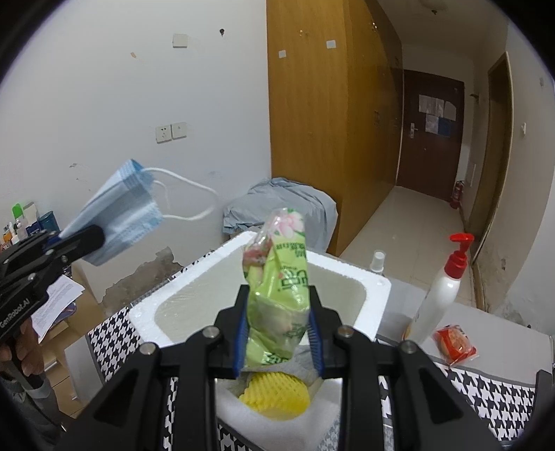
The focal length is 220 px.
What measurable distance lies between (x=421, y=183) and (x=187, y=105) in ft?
11.602

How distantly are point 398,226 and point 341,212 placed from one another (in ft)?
3.587

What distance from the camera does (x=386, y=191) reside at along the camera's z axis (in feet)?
8.863

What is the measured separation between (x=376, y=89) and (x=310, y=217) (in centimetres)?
131.3

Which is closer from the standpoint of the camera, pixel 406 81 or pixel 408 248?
pixel 408 248

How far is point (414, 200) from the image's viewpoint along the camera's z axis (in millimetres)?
2738

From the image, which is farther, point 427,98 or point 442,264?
point 427,98

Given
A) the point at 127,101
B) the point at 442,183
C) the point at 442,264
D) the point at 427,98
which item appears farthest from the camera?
the point at 442,183

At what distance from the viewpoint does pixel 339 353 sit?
0.224ft

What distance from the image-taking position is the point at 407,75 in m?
2.337

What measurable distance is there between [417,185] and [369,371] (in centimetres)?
387.8

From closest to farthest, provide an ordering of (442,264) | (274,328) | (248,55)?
1. (274,328)
2. (248,55)
3. (442,264)

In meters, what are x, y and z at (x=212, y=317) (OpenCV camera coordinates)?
(-0.072, 0.101, 0.215)

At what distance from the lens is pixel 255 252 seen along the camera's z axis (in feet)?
0.390

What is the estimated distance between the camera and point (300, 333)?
0.086 meters

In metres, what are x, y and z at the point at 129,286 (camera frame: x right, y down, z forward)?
(-0.812, 0.325, 0.944)

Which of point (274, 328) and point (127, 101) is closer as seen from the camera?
point (274, 328)

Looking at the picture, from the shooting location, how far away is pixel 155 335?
13.0 cm

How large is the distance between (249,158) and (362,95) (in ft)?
3.010

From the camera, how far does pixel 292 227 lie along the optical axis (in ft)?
0.388

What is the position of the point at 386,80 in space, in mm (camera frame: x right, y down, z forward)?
(1106, -1503, 1626)

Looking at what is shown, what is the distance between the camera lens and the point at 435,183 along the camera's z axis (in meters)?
2.815

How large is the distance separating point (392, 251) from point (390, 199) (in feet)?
4.303
